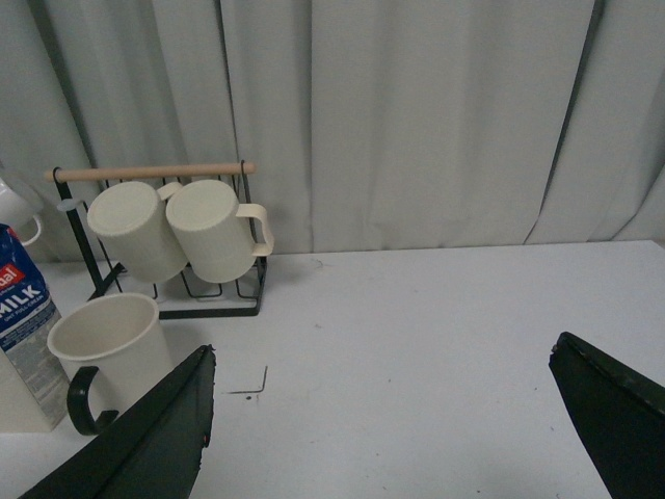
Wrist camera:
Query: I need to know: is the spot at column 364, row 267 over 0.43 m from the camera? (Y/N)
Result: Y
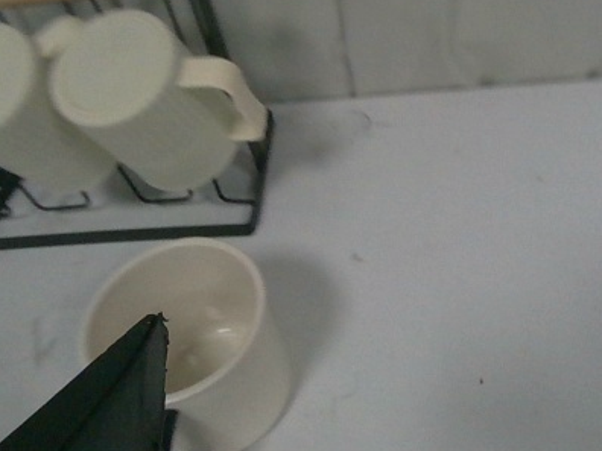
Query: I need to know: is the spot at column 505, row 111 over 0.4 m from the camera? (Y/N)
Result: Y
